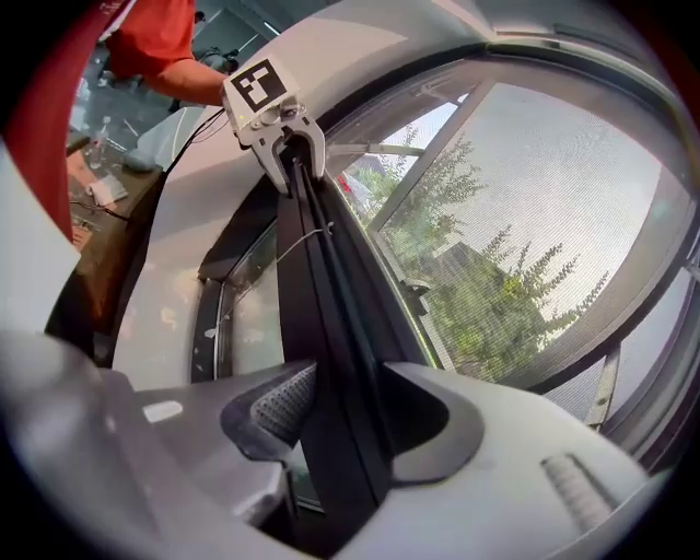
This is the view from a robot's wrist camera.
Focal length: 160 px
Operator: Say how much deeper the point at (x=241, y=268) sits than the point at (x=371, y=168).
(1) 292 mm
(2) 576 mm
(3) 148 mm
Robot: 3
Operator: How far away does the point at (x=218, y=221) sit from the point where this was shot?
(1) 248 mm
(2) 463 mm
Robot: 2
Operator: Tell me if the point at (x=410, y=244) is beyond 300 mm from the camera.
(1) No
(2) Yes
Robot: 2
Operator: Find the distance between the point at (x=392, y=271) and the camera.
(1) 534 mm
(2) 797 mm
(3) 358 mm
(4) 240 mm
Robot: 1
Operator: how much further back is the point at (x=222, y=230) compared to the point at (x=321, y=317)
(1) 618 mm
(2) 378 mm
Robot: 2
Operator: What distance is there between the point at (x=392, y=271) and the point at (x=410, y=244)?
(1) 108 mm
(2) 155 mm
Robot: 1
